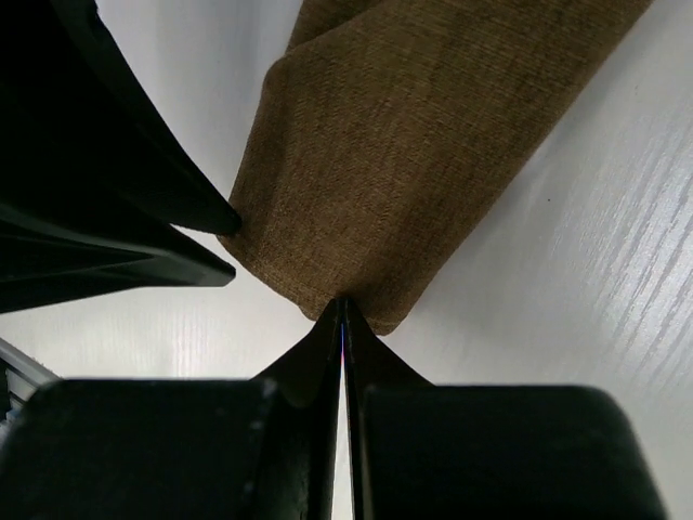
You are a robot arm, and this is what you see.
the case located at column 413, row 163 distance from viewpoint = 12.6 centimetres.
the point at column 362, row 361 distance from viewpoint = 9.1 centimetres.
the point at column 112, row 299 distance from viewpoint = 25.1 centimetres.
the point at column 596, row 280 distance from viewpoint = 13.3 centimetres.
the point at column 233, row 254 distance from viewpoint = 16.4 centimetres.
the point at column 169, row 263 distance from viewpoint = 12.7 centimetres.
